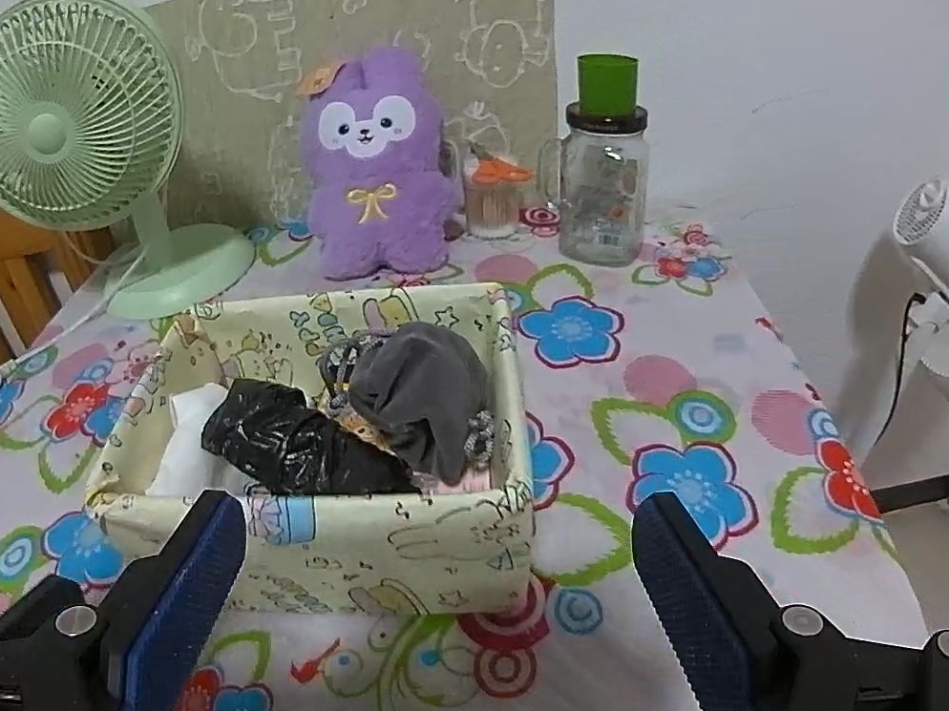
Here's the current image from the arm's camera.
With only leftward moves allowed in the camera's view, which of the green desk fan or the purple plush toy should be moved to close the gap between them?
the purple plush toy

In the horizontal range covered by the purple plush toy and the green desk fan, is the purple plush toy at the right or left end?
right

